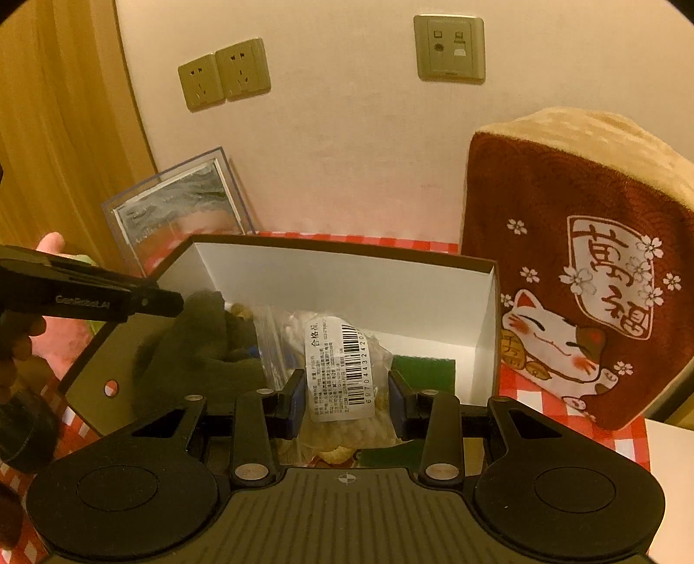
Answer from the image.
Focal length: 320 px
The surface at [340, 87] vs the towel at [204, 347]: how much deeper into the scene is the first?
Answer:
The surface at [340, 87] is 0.109 m farther back.
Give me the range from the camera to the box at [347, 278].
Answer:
I'd say 0.322 m.
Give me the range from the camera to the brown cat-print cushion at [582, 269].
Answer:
0.191 m from the camera.
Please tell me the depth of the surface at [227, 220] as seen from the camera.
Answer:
Depth: 0.505 m.
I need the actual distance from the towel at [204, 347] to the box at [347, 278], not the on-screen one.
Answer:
Straight line: 0.155 m.
